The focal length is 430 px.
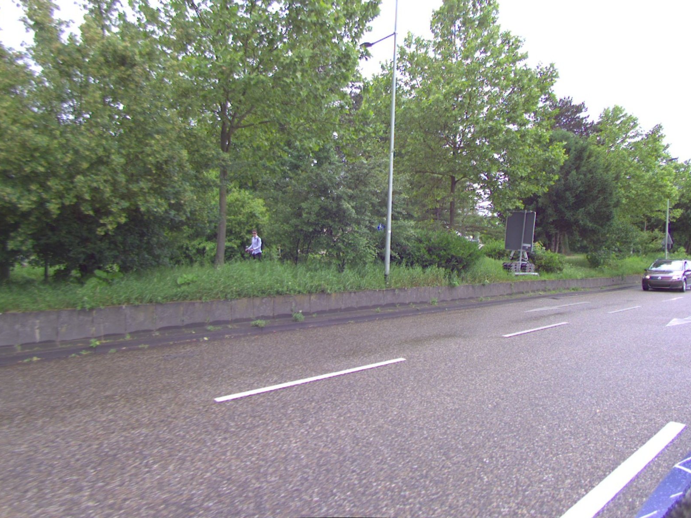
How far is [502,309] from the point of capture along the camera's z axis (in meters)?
12.7

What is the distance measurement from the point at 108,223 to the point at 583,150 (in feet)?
77.0

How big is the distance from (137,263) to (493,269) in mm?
11894

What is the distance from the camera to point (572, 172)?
22.3 meters

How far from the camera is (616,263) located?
2512 cm

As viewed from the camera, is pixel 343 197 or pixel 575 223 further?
pixel 575 223

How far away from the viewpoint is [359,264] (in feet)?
38.1

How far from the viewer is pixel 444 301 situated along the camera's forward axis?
13.3 meters

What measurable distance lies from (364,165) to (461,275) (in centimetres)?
568

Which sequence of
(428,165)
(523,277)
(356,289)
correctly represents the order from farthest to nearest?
(428,165) → (523,277) → (356,289)

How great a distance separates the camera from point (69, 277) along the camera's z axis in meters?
8.40

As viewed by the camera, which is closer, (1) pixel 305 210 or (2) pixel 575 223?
(1) pixel 305 210

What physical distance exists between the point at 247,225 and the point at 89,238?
1199 centimetres

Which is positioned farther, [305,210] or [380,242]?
[380,242]

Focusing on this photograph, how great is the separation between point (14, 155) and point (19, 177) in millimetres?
882

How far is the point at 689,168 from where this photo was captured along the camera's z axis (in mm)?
35303

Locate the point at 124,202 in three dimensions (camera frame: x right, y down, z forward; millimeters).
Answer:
(-3596, -883, 6963)

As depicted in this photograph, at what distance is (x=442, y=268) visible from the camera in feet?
44.7

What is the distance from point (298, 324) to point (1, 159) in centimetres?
578

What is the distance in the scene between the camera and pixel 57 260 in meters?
7.89

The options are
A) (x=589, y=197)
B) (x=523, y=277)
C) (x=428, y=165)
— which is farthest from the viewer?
(x=589, y=197)

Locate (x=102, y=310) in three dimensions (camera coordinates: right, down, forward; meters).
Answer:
(-4.15, 0.85, 7.31)

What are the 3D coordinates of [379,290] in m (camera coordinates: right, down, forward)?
(0.93, 0.84, 11.70)
